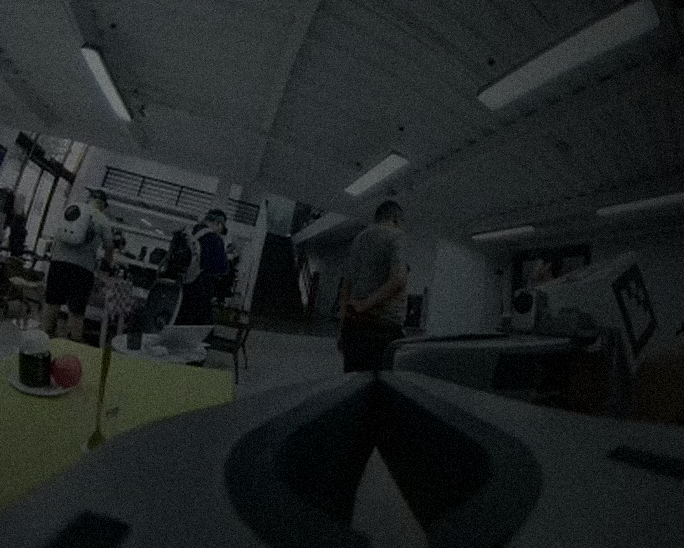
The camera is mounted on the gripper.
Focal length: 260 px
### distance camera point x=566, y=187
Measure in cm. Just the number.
238

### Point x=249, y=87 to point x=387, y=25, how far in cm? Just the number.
130

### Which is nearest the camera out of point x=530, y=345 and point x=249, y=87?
point x=530, y=345

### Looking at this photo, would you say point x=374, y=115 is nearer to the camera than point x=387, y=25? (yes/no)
No

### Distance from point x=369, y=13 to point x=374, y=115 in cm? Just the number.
97

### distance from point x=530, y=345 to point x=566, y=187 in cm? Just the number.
358

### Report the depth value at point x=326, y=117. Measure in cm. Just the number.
219

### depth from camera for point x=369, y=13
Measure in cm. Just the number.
111

